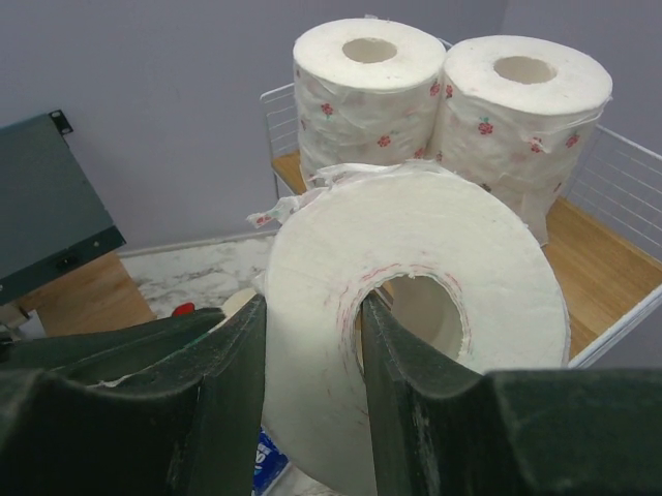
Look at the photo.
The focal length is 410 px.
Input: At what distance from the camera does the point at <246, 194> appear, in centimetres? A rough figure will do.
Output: Approx. 83 cm.
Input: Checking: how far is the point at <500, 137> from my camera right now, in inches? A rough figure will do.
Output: Approx. 10 in.
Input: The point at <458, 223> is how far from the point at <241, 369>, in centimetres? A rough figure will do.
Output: Approx. 8 cm.
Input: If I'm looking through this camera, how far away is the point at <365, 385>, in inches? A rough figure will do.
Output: Approx. 5 in.
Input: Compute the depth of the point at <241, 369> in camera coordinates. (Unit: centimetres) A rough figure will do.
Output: Approx. 9 cm.
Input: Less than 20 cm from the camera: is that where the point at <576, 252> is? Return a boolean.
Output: False
